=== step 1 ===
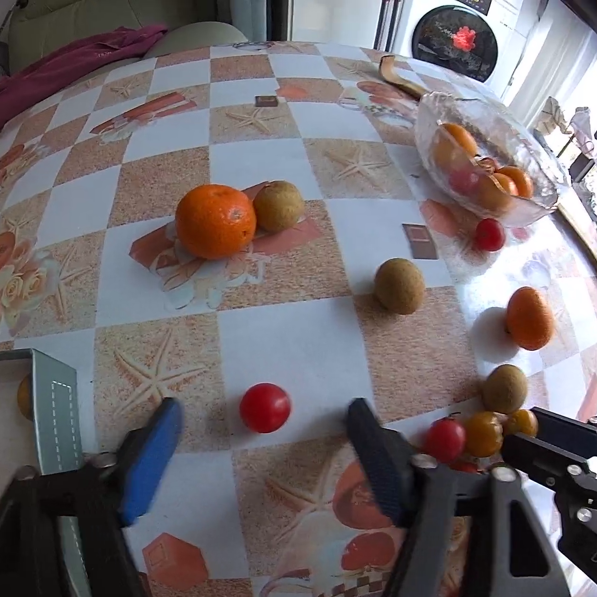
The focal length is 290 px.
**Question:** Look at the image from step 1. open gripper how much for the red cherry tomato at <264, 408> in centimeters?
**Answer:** 1.9 cm

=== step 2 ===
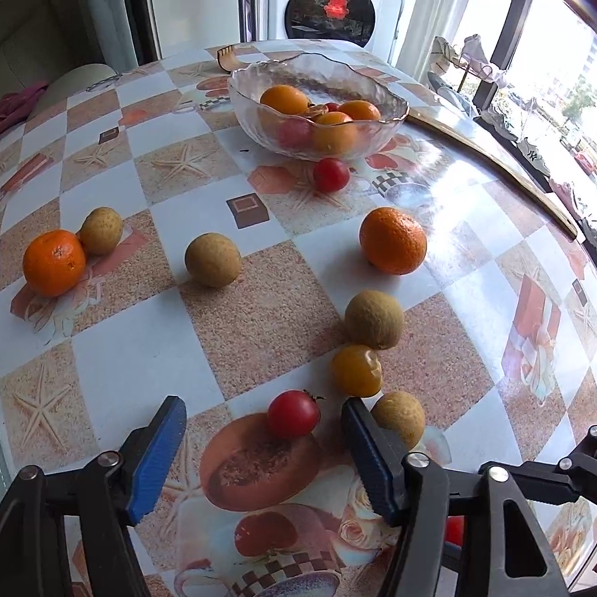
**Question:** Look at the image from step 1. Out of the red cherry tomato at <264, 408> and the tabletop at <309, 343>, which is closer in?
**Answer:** the red cherry tomato

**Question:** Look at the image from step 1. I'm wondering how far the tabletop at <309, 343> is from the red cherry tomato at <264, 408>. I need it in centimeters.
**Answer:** 4.0 cm

